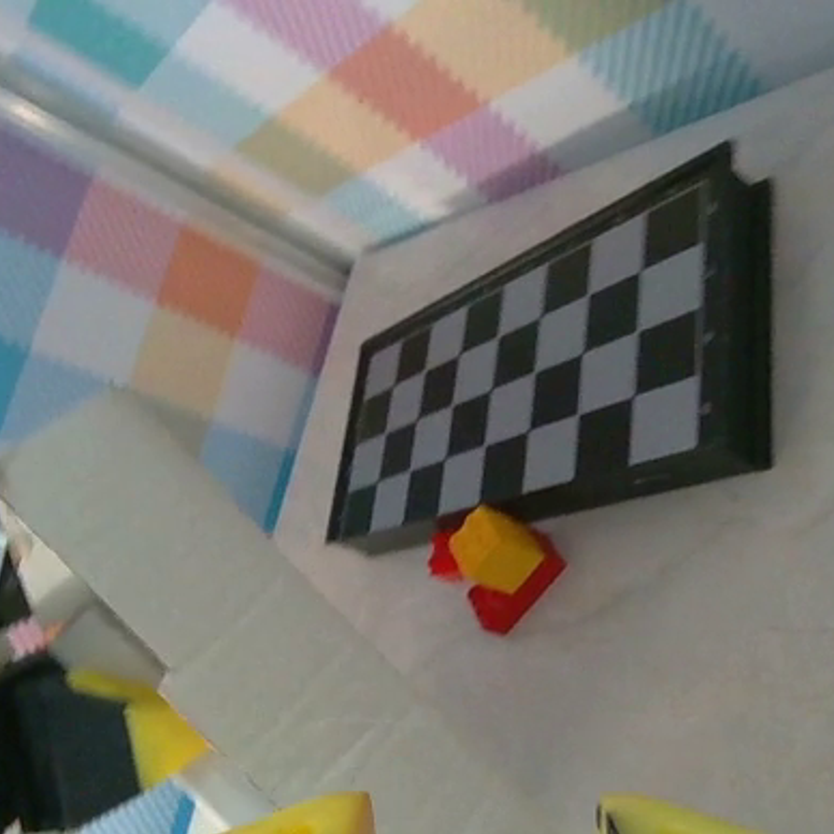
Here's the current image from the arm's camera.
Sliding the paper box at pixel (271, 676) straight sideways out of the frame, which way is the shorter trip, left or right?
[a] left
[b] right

[a] left

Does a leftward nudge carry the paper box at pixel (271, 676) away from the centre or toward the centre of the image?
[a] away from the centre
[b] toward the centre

[a] away from the centre

